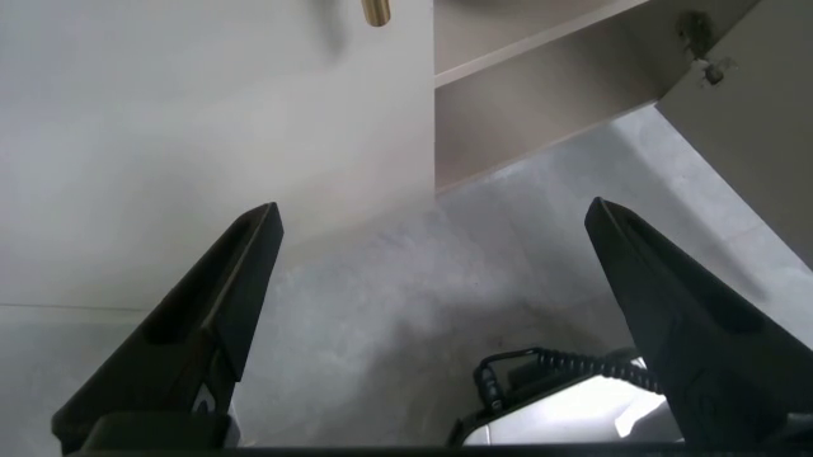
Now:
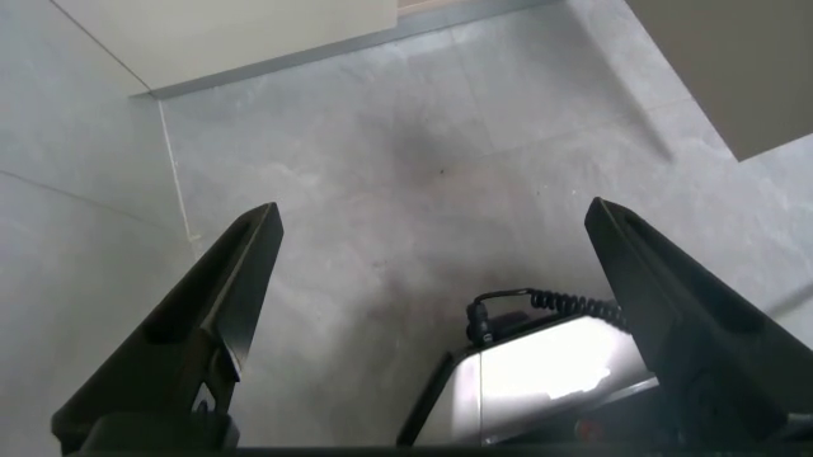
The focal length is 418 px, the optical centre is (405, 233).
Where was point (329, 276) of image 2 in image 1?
[328, 347]
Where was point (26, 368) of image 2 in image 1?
out of view
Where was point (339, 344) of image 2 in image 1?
[345, 415]
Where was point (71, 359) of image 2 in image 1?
out of view
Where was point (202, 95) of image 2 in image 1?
hidden
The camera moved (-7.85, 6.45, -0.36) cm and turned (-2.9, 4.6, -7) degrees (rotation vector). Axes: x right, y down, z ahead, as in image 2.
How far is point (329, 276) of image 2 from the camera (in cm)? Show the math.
In image 1: (328, 347)
Lens distortion: small
With the camera's turn undone = (328, 347) rotated by (2.9, -4.6, 7) degrees = (282, 314)
Shift in x = 282 - 329 = -47 px
Pixels from centre = 282 - 405 = -123 px
Depth = (focal length * move right - pixels from centre * move ahead) / shift = (418 * (-7.85) - (-123) * (-0.36)) / (-47) = (-3281.3 - 44.28) / (-47) = -3325.58 / (-47) = 70.8 cm
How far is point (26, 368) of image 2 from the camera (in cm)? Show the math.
In image 1: out of view, so can't triangulate
Estimated depth ~ 30.8 cm
